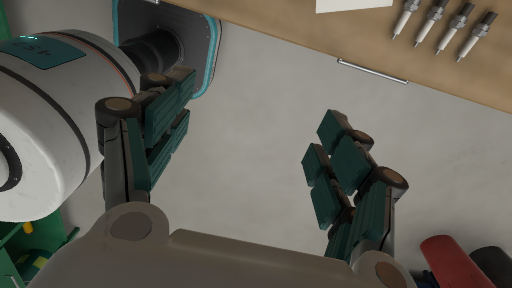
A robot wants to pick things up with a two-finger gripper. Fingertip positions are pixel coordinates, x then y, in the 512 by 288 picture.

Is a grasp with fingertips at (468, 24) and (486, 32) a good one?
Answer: Yes

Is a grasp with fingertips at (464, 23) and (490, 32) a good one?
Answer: Yes

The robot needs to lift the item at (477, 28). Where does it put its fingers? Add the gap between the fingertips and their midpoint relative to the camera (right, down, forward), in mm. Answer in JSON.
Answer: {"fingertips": [[461, 32], [480, 40]], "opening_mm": 40, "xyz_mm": [380, -190, 406]}

